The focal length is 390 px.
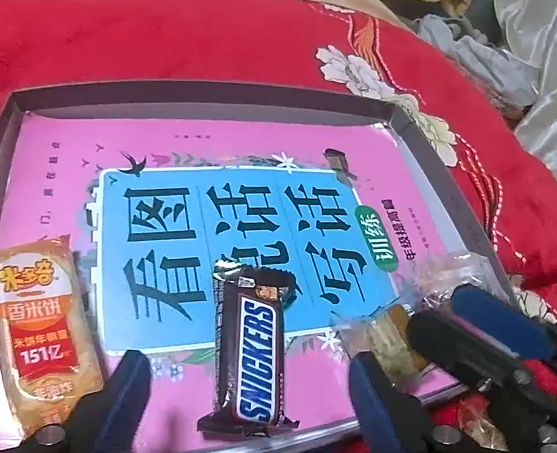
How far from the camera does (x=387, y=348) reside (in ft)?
0.561

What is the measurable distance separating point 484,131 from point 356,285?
311 millimetres

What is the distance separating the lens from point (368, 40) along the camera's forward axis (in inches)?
19.38

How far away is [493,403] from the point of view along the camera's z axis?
108 millimetres

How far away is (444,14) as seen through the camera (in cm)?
140.2

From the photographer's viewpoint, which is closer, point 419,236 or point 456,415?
point 456,415

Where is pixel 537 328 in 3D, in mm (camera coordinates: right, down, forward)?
(118, 43, 141)

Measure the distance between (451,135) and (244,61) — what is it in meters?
0.219

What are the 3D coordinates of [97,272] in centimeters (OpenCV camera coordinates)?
(-9.0, 2.2, 17.6)

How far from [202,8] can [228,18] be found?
37 millimetres

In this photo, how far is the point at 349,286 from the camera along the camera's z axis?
216 mm

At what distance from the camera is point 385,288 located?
0.223 meters

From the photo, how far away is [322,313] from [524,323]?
0.104 meters

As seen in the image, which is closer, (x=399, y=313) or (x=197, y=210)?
(x=399, y=313)

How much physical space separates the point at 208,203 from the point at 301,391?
0.384 ft

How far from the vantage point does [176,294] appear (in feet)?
0.600

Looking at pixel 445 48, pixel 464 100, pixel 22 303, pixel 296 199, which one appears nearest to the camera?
pixel 22 303

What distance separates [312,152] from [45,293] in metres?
0.203

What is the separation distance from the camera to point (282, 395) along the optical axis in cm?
15.1

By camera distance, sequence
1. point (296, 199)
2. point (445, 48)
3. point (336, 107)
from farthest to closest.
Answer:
point (445, 48)
point (336, 107)
point (296, 199)

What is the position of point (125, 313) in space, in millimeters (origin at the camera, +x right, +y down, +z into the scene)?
(-72, 40, 169)

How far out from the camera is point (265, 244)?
0.708ft

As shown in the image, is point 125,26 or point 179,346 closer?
point 179,346
